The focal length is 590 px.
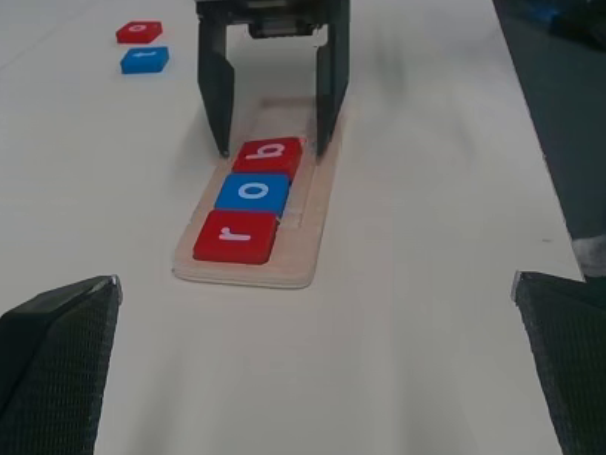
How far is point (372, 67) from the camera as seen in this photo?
1.386 ft

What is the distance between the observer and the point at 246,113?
0.369 m

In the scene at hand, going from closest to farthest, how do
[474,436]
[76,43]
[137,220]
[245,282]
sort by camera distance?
1. [474,436]
2. [245,282]
3. [137,220]
4. [76,43]

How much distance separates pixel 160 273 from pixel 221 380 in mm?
70

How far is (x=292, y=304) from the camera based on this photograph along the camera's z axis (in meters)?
0.233

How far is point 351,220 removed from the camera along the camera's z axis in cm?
27.7

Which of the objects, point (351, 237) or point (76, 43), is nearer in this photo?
point (351, 237)

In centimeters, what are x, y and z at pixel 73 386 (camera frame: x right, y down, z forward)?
(-3.2, 2.2, 7.9)

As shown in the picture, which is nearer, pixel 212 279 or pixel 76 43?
pixel 212 279

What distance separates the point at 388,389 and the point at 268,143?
17.0 cm

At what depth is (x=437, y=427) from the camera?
0.608 feet

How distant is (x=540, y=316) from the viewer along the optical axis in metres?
0.097

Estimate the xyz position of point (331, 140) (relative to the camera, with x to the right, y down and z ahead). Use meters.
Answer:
(0.016, -0.049, 0.333)

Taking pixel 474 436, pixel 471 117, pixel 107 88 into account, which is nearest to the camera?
pixel 474 436

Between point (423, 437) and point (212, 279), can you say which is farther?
point (212, 279)

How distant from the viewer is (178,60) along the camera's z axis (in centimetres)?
45.9

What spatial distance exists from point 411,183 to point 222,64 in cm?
12.3

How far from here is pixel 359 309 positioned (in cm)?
22.9

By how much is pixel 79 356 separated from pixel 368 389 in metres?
0.133

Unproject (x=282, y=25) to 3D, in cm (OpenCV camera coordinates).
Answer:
(-1.2, -11.1, 32.3)

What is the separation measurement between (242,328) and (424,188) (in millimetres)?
124

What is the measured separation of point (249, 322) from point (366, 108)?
19.0 cm

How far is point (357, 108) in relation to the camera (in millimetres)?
368
